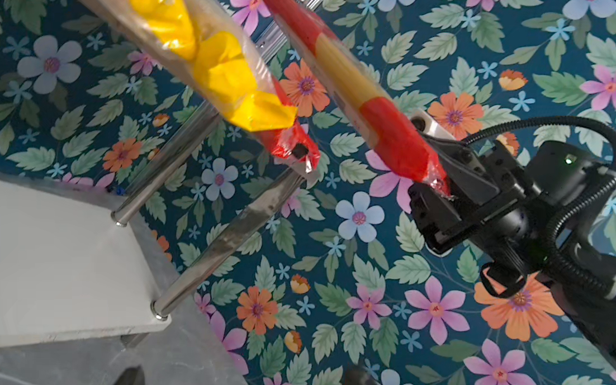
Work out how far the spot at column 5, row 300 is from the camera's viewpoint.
Looking through the camera, the spot at column 5, row 300 is about 32.3 cm away.
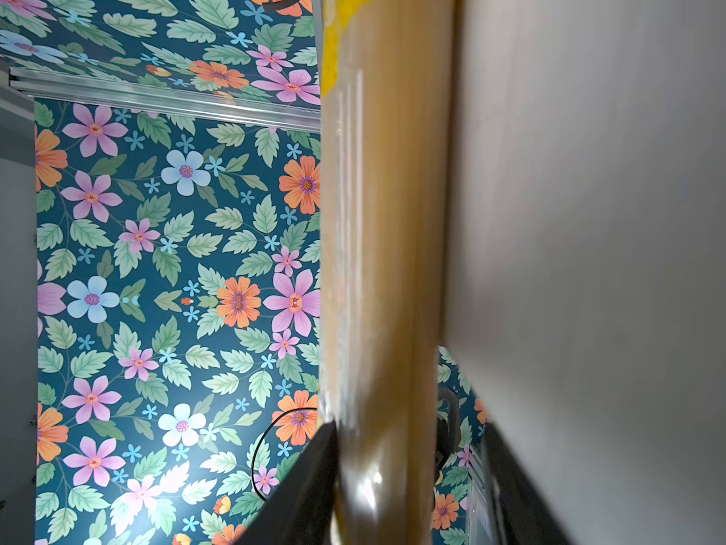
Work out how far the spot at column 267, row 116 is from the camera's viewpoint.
Looking through the camera, the spot at column 267, row 116 is about 69.1 cm away.
